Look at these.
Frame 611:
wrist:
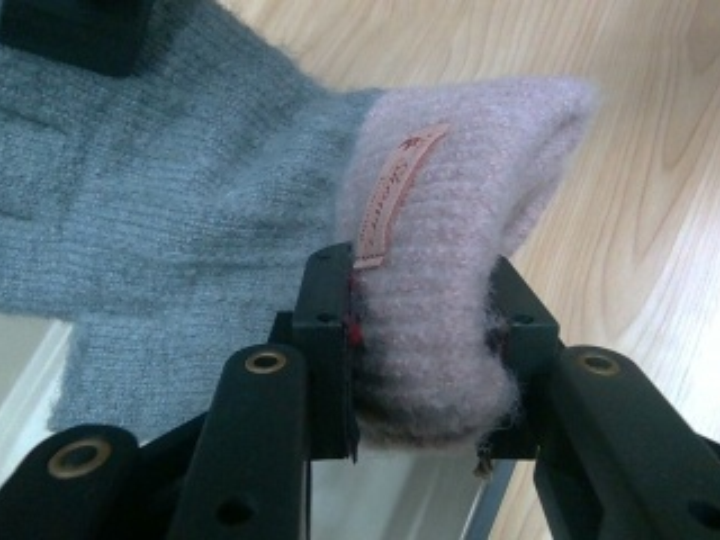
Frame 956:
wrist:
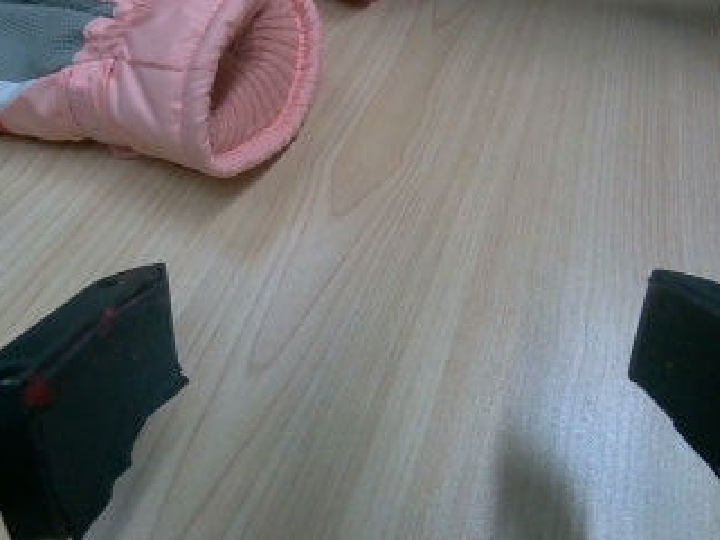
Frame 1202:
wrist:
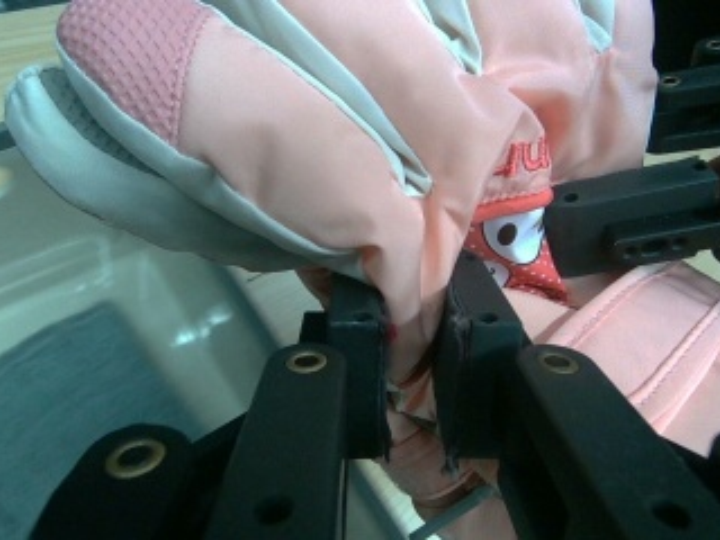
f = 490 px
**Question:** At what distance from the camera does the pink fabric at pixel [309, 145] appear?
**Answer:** 2.9 in

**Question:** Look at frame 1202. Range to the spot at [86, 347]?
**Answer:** 9.9 in

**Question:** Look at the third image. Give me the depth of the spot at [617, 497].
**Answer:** 1.8 in

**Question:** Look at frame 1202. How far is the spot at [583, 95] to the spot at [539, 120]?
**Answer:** 0.4 in

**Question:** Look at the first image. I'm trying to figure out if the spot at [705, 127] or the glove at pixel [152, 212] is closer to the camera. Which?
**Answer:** The glove at pixel [152, 212]

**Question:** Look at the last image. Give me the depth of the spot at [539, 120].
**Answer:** 3.9 in

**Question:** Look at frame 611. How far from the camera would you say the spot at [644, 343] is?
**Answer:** 8.2 in

